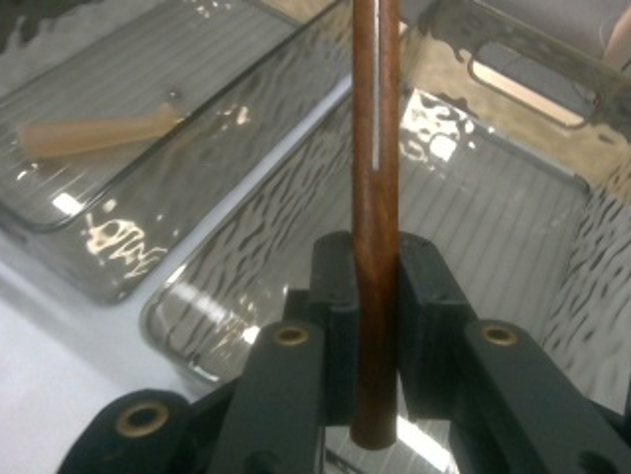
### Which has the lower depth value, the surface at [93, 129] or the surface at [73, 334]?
the surface at [73, 334]

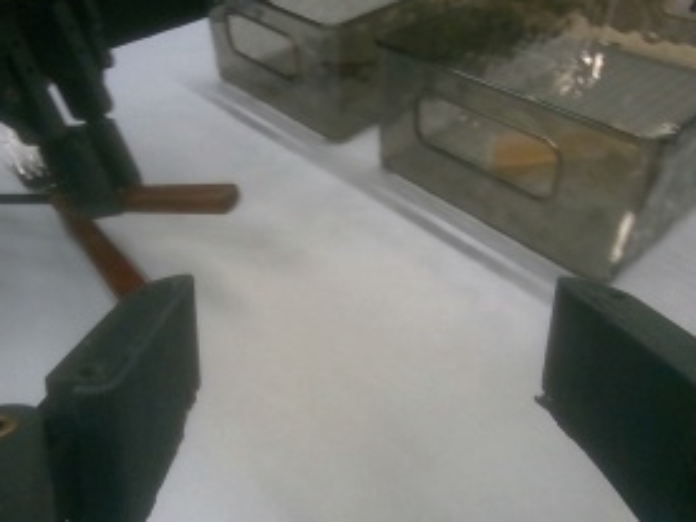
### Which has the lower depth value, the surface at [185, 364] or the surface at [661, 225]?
the surface at [185, 364]

